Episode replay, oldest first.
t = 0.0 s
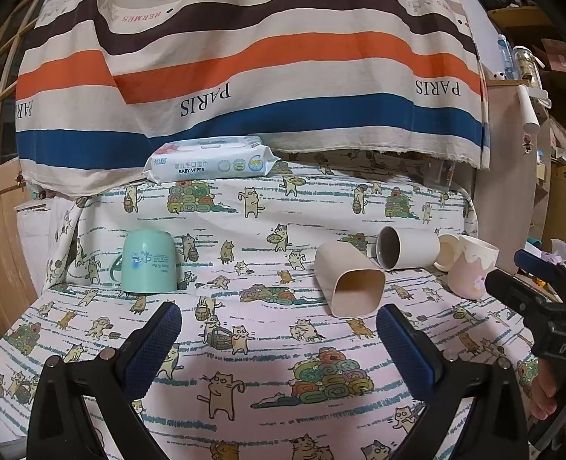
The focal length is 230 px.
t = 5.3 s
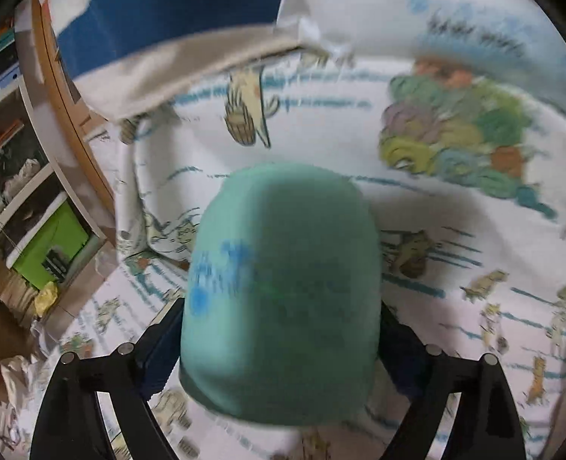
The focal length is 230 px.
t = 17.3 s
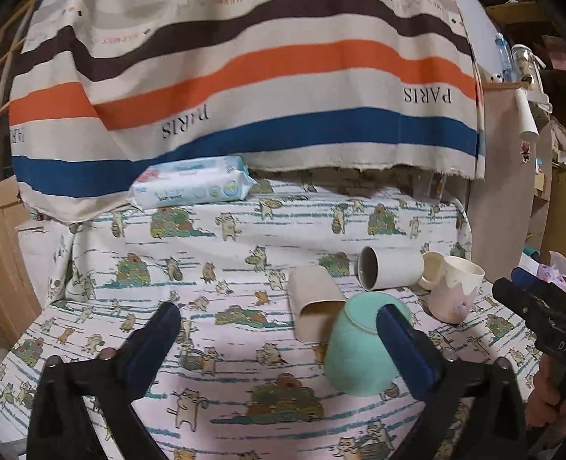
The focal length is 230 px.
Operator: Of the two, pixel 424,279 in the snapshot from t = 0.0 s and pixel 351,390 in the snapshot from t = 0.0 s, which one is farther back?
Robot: pixel 424,279 in the snapshot from t = 0.0 s
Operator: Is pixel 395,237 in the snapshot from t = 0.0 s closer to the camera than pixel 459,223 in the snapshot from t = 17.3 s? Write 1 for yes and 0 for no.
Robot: 1
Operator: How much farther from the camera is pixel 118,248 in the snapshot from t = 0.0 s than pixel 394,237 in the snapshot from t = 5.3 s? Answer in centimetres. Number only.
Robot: 20.1
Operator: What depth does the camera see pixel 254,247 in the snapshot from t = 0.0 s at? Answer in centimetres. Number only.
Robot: 38.8
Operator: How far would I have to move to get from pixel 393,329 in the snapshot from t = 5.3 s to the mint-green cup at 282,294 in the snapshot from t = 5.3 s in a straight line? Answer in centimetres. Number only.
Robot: 5.1
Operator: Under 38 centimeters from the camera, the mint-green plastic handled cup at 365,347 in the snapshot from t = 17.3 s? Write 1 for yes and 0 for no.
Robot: 1
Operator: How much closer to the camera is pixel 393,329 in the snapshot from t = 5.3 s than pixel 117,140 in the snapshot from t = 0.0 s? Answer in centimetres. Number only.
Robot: 20.7
